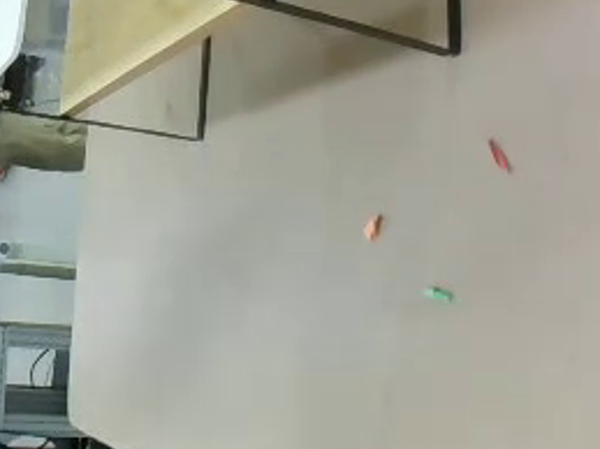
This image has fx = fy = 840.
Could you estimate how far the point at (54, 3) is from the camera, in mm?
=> 2062 millimeters
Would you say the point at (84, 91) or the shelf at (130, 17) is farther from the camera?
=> the point at (84, 91)
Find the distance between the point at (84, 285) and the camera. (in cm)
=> 118.0 centimeters
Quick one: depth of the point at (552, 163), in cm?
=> 48.3 centimeters
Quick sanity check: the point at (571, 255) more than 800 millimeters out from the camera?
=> no
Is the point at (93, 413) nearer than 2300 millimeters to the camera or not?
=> yes
